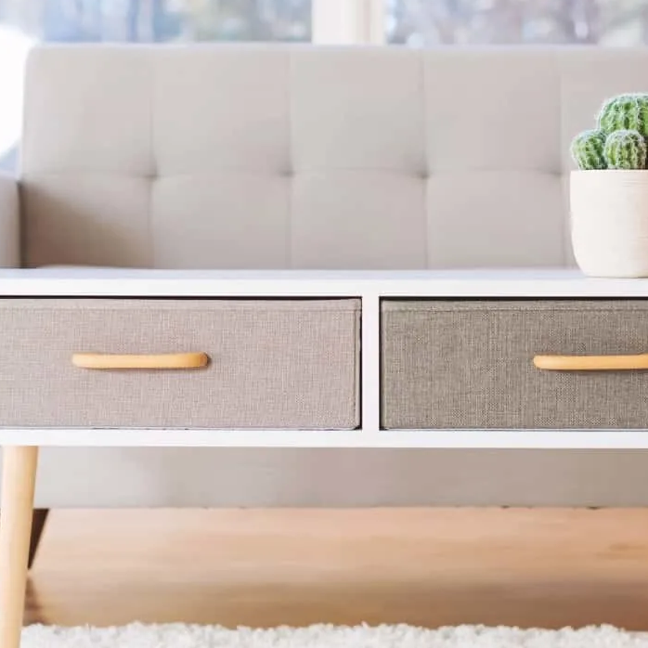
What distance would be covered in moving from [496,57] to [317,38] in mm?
895

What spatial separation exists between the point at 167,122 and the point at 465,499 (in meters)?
0.86

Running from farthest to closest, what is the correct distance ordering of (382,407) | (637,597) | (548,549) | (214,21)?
(214,21)
(548,549)
(637,597)
(382,407)

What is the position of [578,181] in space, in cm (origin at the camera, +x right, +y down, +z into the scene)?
(28, -15, 142)

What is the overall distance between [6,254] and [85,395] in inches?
33.1

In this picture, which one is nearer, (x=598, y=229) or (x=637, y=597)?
(x=598, y=229)

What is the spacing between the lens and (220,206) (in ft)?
7.33

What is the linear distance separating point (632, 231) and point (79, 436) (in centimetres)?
60

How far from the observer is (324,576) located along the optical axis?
223 cm

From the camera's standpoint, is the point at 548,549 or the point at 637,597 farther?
the point at 548,549

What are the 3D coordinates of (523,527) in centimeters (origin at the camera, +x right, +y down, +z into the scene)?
(40, 41, 263)

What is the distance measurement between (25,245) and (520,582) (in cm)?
100

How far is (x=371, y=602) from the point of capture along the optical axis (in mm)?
2057

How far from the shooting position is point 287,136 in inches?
89.2

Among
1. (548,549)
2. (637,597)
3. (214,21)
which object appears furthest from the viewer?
(214,21)

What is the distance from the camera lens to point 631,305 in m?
1.29

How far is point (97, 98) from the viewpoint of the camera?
2280mm

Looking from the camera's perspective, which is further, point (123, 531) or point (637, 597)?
point (123, 531)

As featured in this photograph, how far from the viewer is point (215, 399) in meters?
1.32

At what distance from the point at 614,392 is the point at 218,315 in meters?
0.40

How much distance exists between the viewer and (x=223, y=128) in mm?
2265

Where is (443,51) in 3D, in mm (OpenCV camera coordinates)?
(209, -477, 2299)

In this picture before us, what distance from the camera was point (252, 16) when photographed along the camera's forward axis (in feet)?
10.4
